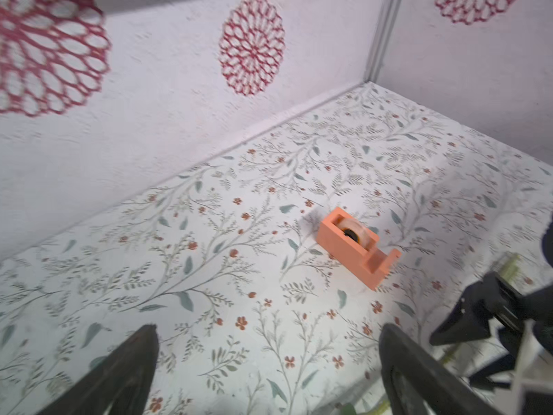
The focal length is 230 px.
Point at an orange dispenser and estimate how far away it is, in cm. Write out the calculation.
Location: (367, 261)
Edge pixels: (342, 264), (368, 229)
Apparent size = √((368 - 342)² + (264 - 229)²) = 44 px
True size ≈ 6.7 cm
Depth = focal length × true size / apparent size = 230 × 6.7 / 44 = 35.0 cm
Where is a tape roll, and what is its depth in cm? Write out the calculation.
Location: (348, 225)
Edge pixels: (341, 220), (370, 242)
Apparent size = √((370 - 341)² + (242 - 220)²) = 36 px
True size ≈ 5.2 cm
Depth = focal length × true size / apparent size = 230 × 5.2 / 36 = 33.2 cm
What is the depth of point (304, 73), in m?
0.608
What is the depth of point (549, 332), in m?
0.200
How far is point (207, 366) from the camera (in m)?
0.296
